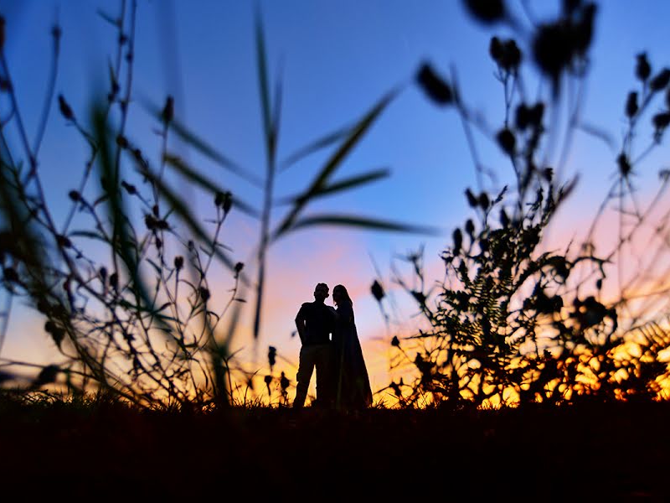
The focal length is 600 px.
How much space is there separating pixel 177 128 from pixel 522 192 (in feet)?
6.94

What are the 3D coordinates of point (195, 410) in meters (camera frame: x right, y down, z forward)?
(-0.57, 0.65, 2.47)

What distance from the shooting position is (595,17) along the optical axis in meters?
2.13

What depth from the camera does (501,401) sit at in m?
3.55

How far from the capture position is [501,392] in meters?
3.56

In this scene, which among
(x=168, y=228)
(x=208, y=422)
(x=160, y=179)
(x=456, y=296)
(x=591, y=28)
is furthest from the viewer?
(x=456, y=296)

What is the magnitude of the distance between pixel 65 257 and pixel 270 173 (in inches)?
28.4

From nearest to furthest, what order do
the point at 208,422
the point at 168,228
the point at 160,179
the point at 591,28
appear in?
1. the point at 160,179
2. the point at 168,228
3. the point at 591,28
4. the point at 208,422

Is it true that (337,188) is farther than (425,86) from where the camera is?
No

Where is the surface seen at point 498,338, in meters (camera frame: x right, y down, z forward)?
(0.88, 0.47, 3.27)

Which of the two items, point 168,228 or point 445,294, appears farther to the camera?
point 445,294

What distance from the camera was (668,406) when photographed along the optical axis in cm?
368

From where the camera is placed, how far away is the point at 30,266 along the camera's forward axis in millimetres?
1331

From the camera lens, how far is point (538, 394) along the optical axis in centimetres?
355

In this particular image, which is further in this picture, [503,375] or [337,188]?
[503,375]

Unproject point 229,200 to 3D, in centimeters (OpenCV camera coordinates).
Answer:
(-23, -11, 131)

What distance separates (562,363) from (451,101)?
186 cm

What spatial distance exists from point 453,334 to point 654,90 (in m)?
1.60

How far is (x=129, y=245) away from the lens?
3.61ft

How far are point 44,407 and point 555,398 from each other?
305 centimetres

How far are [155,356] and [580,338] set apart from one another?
244 centimetres

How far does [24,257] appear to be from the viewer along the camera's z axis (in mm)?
1341

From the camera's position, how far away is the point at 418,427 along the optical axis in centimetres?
275
